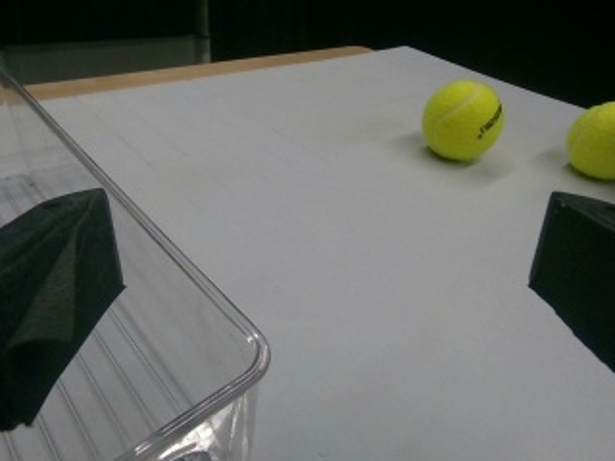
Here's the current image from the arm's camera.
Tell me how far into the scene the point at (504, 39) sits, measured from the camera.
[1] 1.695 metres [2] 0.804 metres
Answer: 2
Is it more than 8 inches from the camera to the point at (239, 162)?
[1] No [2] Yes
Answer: 2
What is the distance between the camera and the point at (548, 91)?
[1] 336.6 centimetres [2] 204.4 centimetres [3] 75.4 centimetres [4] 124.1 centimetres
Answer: 3
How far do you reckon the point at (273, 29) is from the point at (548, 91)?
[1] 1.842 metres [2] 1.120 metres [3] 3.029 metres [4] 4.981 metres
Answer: 2
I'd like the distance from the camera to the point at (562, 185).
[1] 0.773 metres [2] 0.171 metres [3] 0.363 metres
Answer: 3
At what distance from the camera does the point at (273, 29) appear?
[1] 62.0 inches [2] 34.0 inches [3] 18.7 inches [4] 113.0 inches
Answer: 1
